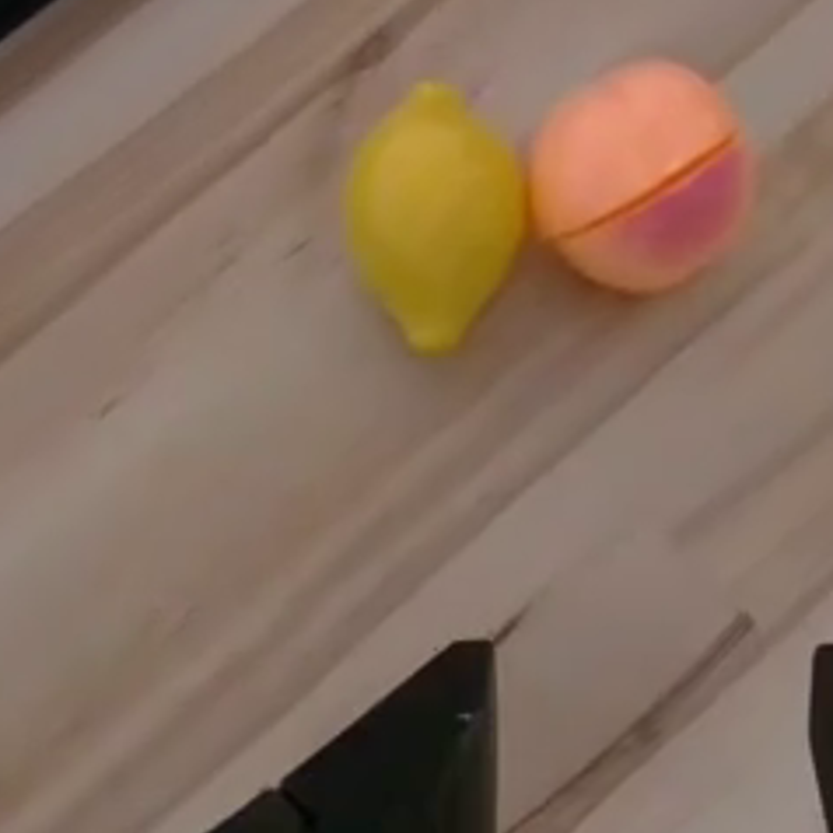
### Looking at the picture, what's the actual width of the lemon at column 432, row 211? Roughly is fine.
~2 inches

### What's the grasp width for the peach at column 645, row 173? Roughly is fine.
~2 inches

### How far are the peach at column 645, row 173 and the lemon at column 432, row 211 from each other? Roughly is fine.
~2 inches

